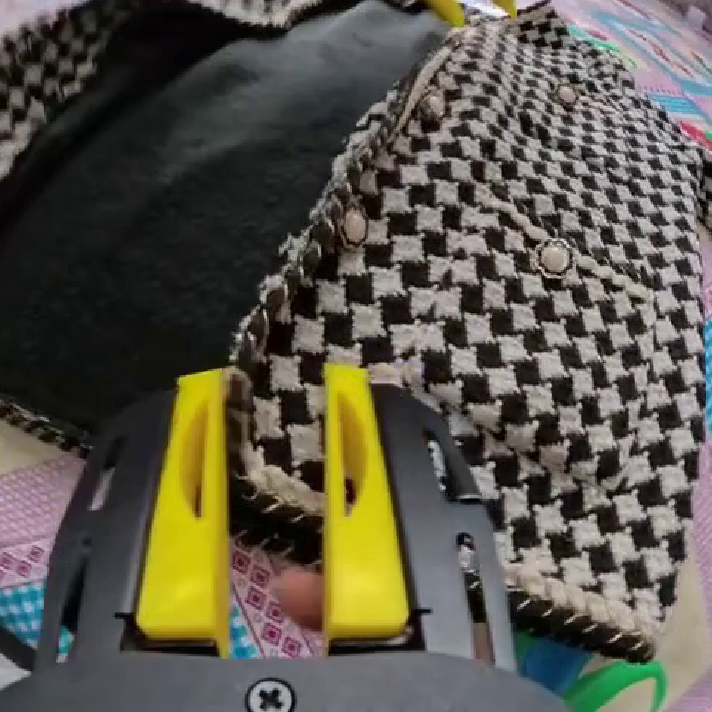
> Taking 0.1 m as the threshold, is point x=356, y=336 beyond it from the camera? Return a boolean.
True
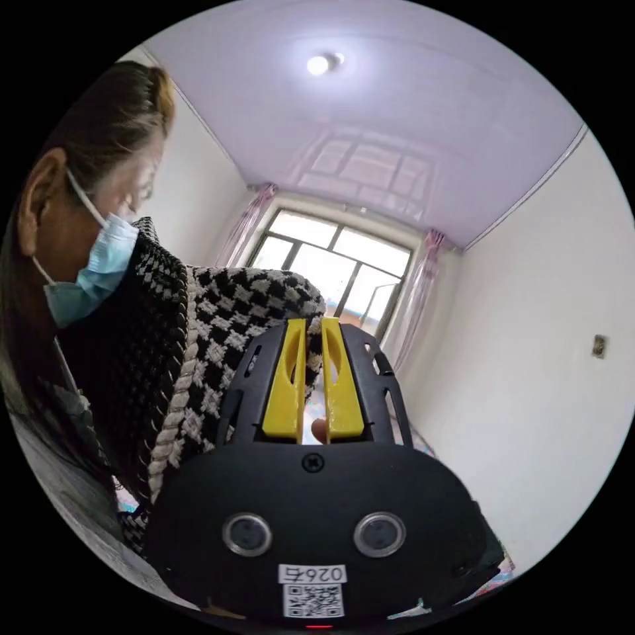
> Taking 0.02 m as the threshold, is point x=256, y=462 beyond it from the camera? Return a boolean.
True
